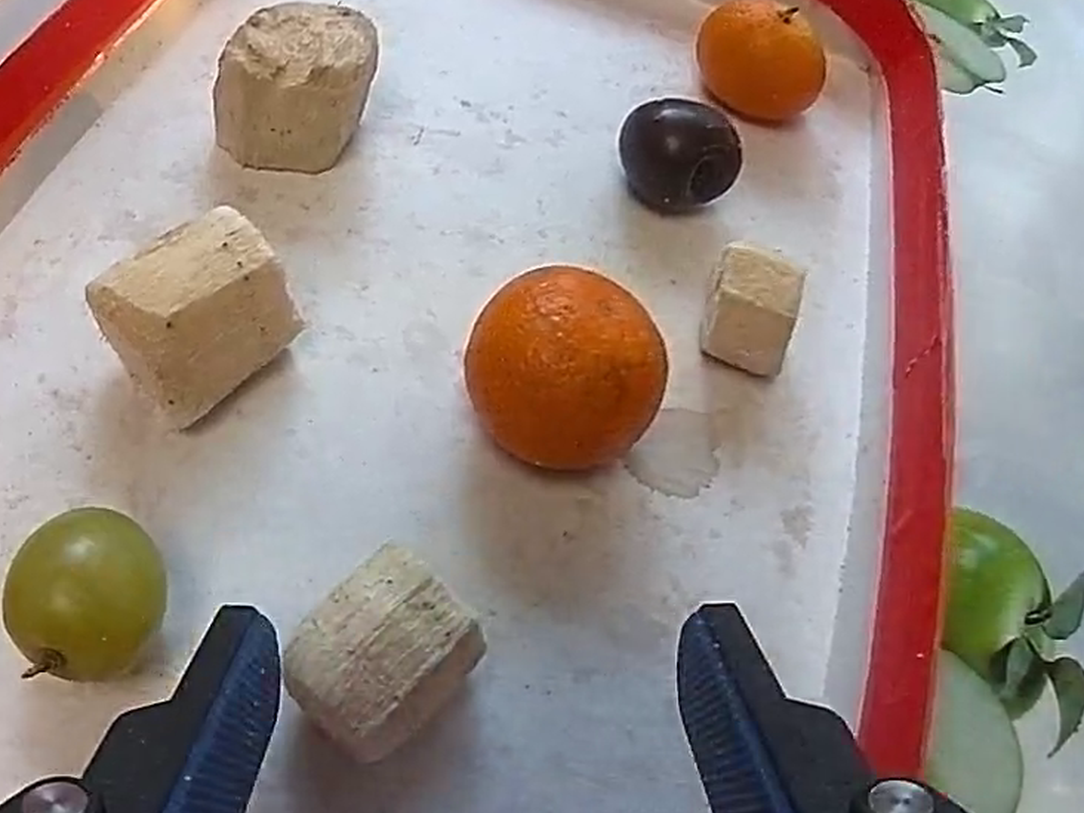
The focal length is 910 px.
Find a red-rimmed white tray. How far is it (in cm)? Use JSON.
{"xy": [915, 308], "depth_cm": 18.7}
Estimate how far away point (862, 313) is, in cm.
20.6
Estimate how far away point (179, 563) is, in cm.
15.1
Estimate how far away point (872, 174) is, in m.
0.233
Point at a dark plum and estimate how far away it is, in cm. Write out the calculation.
Pixel: (678, 153)
Edges: (668, 97), (694, 213)
Size in the image = sqrt((694 - 668)**2 + (213 - 97)**2) = 119 px
Real size ~ 2.7 cm
Distance from the camera = focal length * real size / size in the image = 910 * 2.7 / 119 = 20.6 cm
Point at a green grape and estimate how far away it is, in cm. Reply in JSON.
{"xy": [82, 593], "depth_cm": 12.3}
